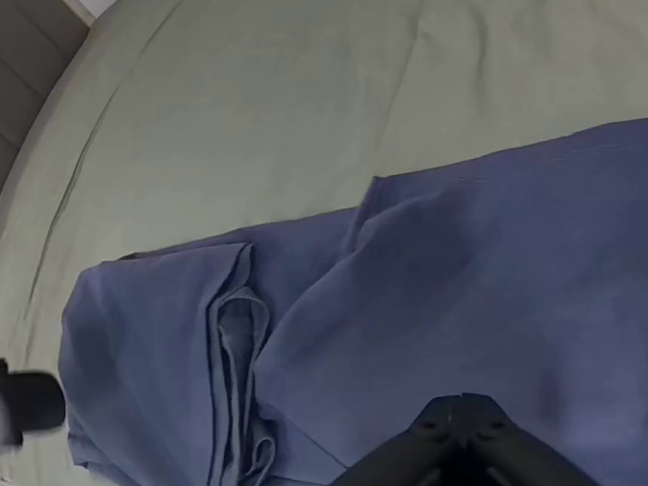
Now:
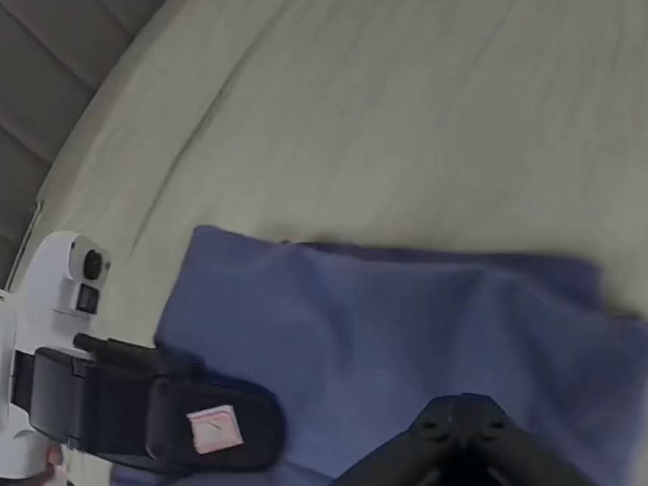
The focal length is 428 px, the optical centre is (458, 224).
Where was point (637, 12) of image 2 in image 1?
[294, 40]
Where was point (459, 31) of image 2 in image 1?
[195, 92]
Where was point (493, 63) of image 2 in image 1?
[208, 109]
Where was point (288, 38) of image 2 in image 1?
[111, 125]
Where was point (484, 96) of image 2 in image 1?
[199, 132]
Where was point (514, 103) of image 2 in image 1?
[212, 131]
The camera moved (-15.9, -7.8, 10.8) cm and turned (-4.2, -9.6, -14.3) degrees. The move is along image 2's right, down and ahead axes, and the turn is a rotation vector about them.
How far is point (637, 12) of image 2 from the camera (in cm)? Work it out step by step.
In image 1: (294, 40)
Lens distortion: too large to triangulate
Depth ≈ 24.4 cm
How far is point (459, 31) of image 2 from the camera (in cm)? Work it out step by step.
In image 1: (195, 92)
Lens distortion: too large to triangulate
Depth ≈ 28.4 cm
